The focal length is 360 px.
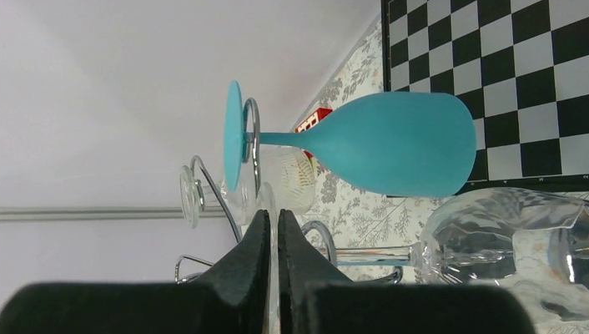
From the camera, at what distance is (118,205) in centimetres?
99.6

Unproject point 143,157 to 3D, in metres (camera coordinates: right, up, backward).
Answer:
(-0.354, 0.022, -0.824)

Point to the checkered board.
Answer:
(539, 58)

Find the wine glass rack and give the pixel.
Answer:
[252,133]

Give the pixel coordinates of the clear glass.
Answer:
[521, 245]

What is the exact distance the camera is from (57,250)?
0.903 meters

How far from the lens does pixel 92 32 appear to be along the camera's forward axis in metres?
0.525

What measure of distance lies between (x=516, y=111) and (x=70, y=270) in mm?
1015

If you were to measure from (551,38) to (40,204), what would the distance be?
107.5cm

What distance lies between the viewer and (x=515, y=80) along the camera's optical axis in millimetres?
390

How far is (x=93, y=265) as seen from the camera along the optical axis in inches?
36.68

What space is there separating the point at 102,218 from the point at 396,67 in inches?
34.44

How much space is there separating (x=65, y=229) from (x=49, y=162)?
26.4 centimetres

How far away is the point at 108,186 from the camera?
0.897 meters

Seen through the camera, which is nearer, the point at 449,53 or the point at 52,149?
the point at 449,53

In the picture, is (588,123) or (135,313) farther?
(588,123)

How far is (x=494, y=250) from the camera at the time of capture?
166mm

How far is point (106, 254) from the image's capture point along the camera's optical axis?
960 mm

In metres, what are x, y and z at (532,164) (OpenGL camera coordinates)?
(0.239, 0.002, -0.370)

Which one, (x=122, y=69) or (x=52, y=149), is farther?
(x=52, y=149)
